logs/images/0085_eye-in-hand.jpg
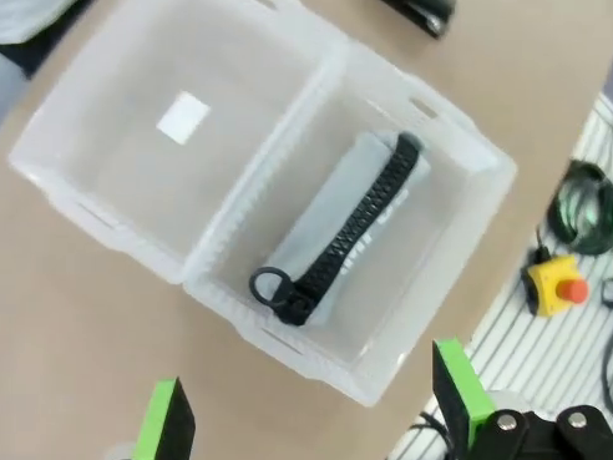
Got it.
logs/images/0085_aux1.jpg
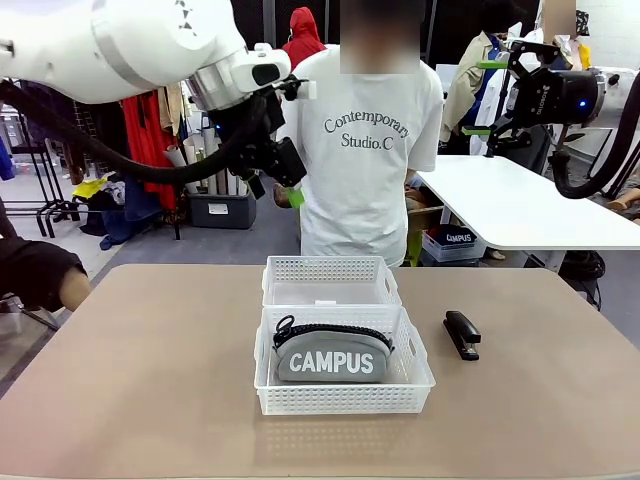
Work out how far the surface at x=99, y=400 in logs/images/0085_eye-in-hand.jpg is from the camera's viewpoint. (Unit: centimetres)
44.2
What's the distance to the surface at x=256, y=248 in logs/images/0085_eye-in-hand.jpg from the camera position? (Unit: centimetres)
46.9
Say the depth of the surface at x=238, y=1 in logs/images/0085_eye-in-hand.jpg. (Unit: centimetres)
44.9
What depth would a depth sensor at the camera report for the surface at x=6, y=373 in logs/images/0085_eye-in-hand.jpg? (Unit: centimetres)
42.7
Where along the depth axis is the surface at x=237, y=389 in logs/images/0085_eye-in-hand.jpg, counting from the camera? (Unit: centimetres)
46.3
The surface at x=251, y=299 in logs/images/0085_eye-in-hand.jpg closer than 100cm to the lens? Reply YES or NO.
YES
